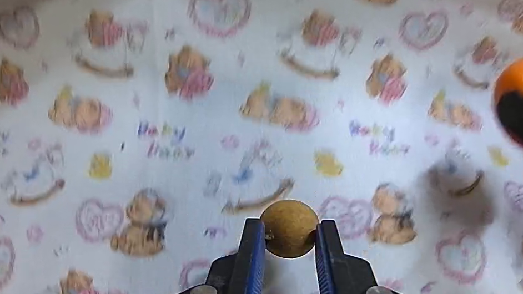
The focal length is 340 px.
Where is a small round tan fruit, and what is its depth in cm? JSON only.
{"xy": [288, 222], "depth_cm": 11.5}
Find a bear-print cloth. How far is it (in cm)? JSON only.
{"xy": [205, 47], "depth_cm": 19.8}
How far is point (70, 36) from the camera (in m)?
0.170
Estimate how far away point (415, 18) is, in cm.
20.0
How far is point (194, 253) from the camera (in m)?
0.154
